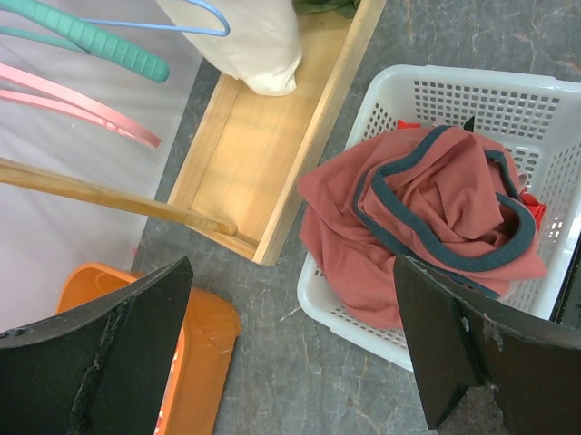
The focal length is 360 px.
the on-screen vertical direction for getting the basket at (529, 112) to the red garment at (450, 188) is down
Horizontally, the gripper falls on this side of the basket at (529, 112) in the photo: left
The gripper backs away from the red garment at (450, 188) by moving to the left.
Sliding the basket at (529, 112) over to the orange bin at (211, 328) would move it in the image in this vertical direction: down.
